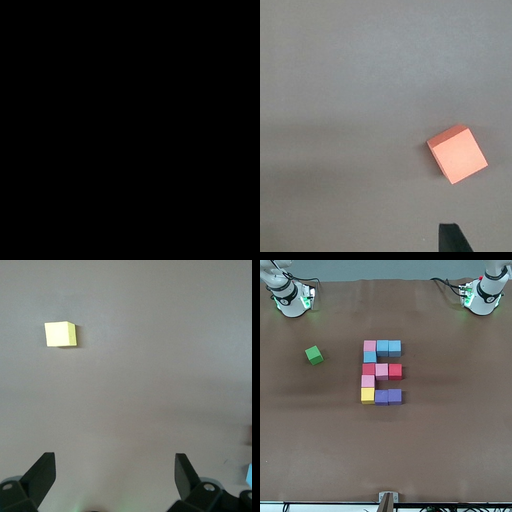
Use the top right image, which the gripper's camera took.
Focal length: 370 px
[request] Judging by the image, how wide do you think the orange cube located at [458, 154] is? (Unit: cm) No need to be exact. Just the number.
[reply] 6
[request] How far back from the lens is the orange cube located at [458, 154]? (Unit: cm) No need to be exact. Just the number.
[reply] 54
